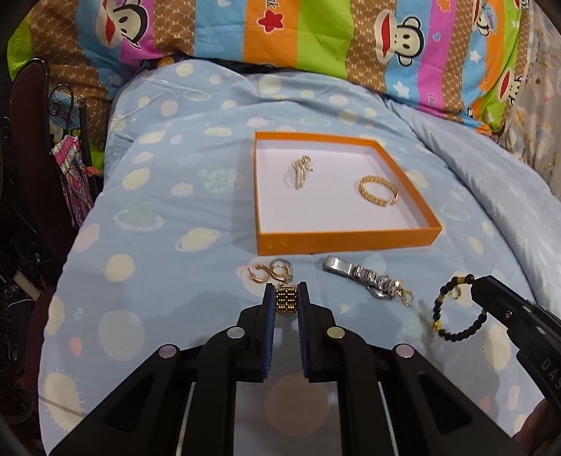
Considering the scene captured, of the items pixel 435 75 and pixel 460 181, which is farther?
pixel 435 75

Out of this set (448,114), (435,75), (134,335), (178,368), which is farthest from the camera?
(448,114)

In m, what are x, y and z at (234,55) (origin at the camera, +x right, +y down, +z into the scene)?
(-0.118, -0.431, 0.437)

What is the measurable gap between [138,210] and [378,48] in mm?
693

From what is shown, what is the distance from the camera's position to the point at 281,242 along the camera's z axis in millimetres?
196

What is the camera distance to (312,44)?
1.449 ft

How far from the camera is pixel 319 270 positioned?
20.3 cm

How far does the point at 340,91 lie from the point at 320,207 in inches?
15.79

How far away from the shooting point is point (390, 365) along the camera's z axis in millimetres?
62

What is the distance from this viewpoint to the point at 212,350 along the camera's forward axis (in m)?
0.068

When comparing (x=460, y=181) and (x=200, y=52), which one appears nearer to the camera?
(x=460, y=181)

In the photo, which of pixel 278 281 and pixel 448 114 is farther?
pixel 448 114

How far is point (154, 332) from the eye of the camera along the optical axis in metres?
0.149

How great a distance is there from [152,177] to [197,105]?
0.300 m

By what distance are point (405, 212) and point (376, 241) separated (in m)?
0.099

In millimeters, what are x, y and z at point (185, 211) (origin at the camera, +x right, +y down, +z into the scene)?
(-107, -18, 239)

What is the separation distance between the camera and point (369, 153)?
35.9 cm

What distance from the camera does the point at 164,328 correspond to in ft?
0.501

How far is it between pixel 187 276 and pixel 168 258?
3.0cm

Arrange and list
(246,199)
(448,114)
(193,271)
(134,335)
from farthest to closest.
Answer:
(448,114) > (246,199) > (193,271) > (134,335)

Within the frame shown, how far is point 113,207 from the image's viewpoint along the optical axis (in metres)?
0.234

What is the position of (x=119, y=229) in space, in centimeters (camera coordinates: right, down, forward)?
(-18.6, 0.1, 21.3)

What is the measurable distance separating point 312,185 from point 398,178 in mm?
131
